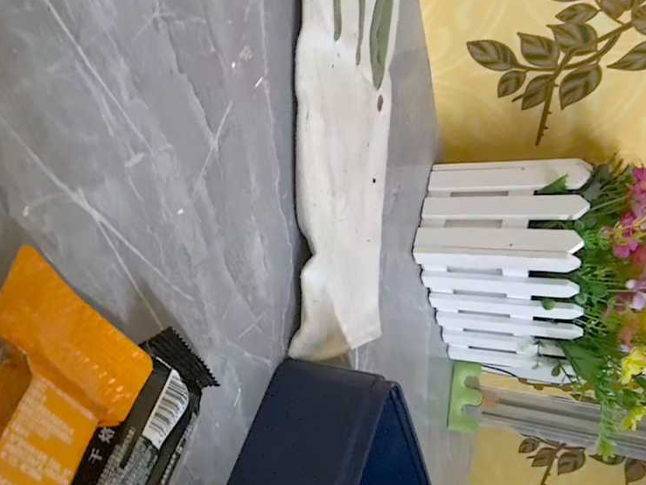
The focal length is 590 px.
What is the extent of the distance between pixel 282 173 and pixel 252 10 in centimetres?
7.7

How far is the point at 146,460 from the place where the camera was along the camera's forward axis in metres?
0.20

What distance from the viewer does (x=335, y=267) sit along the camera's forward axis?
36.4cm

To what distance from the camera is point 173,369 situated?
209mm

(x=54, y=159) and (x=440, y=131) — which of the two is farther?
(x=440, y=131)

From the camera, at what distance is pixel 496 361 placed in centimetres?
67.0

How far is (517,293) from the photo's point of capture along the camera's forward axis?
1.829 ft

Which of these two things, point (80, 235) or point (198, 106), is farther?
point (198, 106)

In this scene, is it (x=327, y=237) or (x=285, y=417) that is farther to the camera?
(x=327, y=237)

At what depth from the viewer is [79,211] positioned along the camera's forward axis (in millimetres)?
187

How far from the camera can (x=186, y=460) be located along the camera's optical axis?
0.821 ft

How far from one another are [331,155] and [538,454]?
698mm

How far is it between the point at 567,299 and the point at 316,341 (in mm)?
290

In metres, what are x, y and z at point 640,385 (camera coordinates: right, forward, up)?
(0.266, 0.591, -0.121)

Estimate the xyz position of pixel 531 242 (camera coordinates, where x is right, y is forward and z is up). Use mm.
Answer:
(153, 515, -3)

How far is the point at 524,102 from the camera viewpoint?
0.60 metres

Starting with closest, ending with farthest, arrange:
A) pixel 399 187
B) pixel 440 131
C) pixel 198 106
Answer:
pixel 198 106
pixel 399 187
pixel 440 131

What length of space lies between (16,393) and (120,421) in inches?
1.95

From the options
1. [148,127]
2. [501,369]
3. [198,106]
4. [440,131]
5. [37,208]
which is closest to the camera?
[37,208]

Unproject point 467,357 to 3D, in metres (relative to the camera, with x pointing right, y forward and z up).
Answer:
(0.146, 0.684, -0.119)

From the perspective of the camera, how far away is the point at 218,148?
26.2 cm

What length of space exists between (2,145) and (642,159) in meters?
0.59

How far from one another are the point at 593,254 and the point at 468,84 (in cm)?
18.2
